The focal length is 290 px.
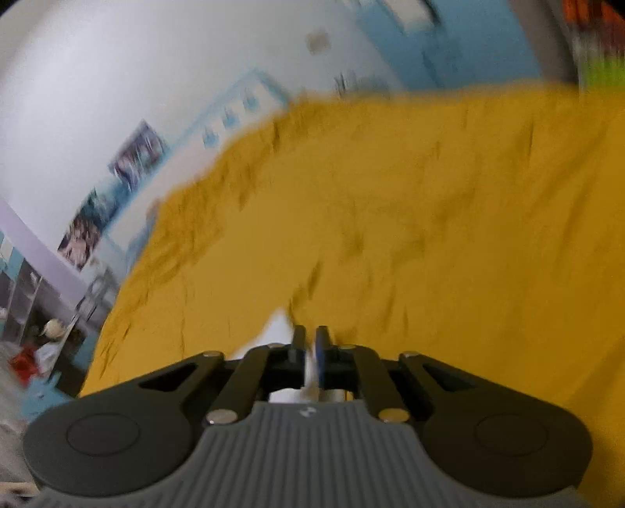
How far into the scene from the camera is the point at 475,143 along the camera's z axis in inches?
10.72

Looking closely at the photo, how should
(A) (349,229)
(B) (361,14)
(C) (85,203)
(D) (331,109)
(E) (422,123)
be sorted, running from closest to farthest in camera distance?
(A) (349,229) < (E) (422,123) < (D) (331,109) < (B) (361,14) < (C) (85,203)

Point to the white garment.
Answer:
(279, 326)

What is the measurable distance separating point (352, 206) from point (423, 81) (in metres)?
1.681

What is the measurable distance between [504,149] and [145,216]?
6.491 ft

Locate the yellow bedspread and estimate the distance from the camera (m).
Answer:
[391, 235], 0.272 m

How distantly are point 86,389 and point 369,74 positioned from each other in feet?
7.454

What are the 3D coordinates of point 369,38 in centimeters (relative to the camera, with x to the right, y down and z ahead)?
(40.2, -148.2, 149.4)

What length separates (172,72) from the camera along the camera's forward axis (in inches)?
54.66

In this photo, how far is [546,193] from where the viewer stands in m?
0.163

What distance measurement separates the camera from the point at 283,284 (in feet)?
1.164

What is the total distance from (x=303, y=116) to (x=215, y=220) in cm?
59.5

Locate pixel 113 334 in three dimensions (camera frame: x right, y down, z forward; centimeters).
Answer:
(-77.0, 28.8, 94.8)

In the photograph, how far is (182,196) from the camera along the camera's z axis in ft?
4.434

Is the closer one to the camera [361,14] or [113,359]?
[113,359]

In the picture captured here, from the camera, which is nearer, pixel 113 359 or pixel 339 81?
pixel 113 359

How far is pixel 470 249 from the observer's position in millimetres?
187

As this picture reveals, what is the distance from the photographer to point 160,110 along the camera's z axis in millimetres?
1482

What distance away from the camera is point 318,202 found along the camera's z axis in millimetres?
460
